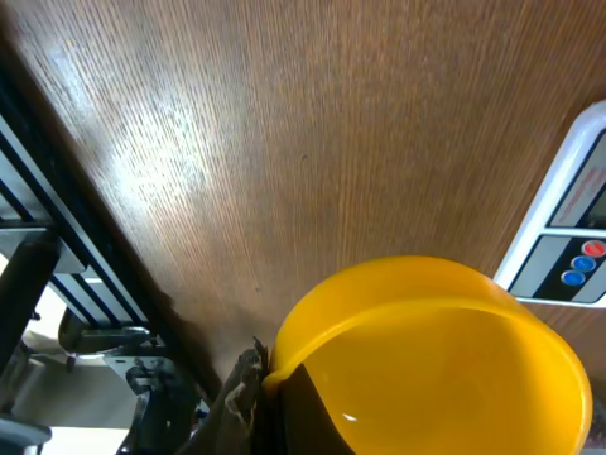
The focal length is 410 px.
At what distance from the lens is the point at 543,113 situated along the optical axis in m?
0.196

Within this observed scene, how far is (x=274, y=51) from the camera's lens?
17.4cm

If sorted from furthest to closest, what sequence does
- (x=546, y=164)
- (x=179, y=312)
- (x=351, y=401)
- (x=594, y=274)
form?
1. (x=179, y=312)
2. (x=594, y=274)
3. (x=546, y=164)
4. (x=351, y=401)

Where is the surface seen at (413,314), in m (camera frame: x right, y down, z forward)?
(0.029, 0.023, 0.108)

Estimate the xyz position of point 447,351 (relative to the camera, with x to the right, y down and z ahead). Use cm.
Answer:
(3.9, 3.3, 11.2)

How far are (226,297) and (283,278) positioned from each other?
56mm

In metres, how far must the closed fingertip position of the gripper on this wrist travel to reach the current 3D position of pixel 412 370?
0.043

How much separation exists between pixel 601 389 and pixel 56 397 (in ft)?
9.333

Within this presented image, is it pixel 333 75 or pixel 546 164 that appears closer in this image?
pixel 333 75

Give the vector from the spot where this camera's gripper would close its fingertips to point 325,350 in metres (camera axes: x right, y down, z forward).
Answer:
(0.012, -0.001, 0.016)

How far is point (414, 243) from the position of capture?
27.2cm

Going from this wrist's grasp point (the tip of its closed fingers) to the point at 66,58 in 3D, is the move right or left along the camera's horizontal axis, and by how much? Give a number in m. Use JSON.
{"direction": "left", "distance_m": 0.099}

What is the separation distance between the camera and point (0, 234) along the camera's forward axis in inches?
9.28

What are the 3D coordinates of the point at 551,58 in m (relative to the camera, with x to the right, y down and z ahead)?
(0.104, -0.071, 0.177)

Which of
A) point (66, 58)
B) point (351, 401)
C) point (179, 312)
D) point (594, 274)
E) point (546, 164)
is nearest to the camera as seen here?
point (351, 401)

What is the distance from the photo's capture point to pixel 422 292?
0.085 m

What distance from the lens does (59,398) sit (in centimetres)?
242.5

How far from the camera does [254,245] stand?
276mm

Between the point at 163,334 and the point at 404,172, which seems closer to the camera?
the point at 404,172

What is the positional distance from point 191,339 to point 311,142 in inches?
10.26

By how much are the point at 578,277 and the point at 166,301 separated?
0.298 m

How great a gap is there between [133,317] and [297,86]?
0.775 ft

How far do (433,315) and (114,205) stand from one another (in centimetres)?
21.0

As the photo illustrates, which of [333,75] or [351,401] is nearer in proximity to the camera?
[351,401]

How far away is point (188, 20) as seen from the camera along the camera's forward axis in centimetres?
16.4

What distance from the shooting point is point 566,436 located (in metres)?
0.100

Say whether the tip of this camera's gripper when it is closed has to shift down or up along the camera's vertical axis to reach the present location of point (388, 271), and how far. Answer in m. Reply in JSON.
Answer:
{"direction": "up", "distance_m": 0.024}
